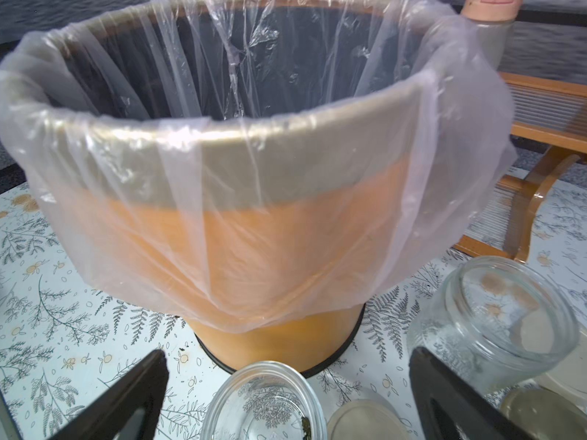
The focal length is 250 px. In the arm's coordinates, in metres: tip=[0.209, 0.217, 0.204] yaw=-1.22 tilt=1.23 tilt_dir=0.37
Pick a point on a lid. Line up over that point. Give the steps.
Lid: at (361, 419)
Going straight down, the gripper lands at: (295, 430)
Offset right in the image ≈ 0.061 m
Offset up in the image ≈ 0.006 m
Image right, in the arm's axes = (cos(yaw), sin(yaw)) = (cos(-1.22), sin(-1.22)) = (0.344, -0.939)
Image up, in the arm's axes = (-sin(yaw), cos(yaw)) = (0.939, 0.344)
Move = offset right × image right + offset up × image up = 0.061 × (0.344, -0.939) + 0.006 × (0.939, 0.344) = (0.027, -0.055) m
Goal = tip + move = (0.209, 0.217) + (0.027, -0.055) = (0.236, 0.162) m
Distance to move = √(0.027² + (-0.055)²) = 0.061 m
Already lined up (within 0.02 m)? 0.061 ≥ 0.02, so no
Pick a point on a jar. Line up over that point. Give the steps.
Jar: at (498, 324)
Going straight down, the gripper lands at: (295, 430)
Offset right in the image ≈ 0.154 m
Offset up in the image ≈ 0.048 m
Image right, in the arm's axes = (cos(yaw), sin(yaw)) = (cos(-1.22), sin(-1.22)) = (0.344, -0.939)
Image up, in the arm's axes = (-sin(yaw), cos(yaw)) = (0.939, 0.344)
Move = offset right × image right + offset up × image up = 0.154 × (0.344, -0.939) + 0.048 × (0.939, 0.344) = (0.098, -0.128) m
Goal = tip + move = (0.209, 0.217) + (0.098, -0.128) = (0.307, 0.089) m
Distance to move = √(0.098² + (-0.128)²) = 0.161 m
Already lined up (within 0.02 m)? 0.161 ≥ 0.02, so no
